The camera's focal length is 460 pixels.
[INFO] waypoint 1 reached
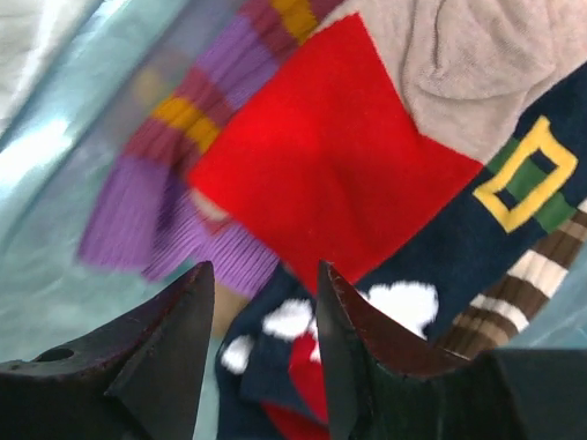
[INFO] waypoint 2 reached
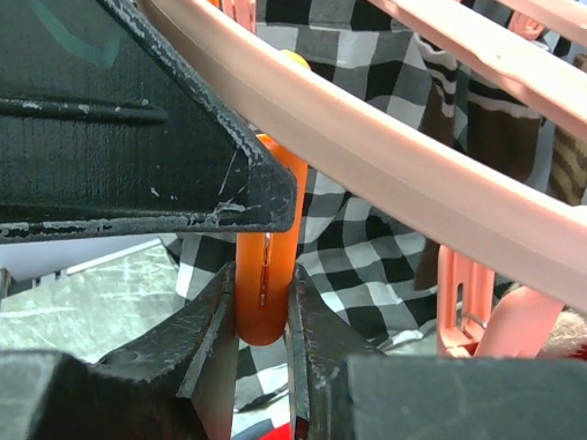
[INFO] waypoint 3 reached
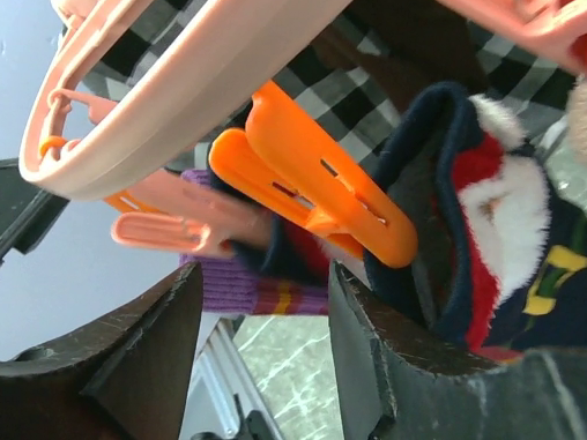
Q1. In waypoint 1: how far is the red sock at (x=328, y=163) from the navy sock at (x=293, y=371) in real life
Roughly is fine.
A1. ~10 cm

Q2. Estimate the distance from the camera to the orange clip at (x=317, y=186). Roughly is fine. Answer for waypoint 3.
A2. I'd say 12 cm.

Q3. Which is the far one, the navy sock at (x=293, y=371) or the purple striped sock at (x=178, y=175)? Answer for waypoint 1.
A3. The navy sock is the farther one.

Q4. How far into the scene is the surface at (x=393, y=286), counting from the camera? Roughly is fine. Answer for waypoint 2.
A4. 59 cm, roughly.

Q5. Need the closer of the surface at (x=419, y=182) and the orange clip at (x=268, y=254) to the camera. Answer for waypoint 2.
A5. The surface at (x=419, y=182), it seems.

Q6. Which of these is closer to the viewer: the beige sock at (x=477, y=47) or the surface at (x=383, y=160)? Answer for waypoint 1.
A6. the beige sock at (x=477, y=47)

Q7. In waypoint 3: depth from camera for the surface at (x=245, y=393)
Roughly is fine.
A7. That's 68 cm.

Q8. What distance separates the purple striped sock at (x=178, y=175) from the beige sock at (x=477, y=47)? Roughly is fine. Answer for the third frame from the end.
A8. Best guess: 11 cm.

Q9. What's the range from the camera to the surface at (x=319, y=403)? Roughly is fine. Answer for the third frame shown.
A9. That's 57 cm.

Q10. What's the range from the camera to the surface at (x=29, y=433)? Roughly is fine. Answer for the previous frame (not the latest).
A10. 3 cm, roughly.

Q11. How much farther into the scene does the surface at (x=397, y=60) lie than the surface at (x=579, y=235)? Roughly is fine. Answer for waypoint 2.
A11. It's 38 cm farther away.

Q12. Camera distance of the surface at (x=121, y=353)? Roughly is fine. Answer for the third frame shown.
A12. Roughly 8 cm.

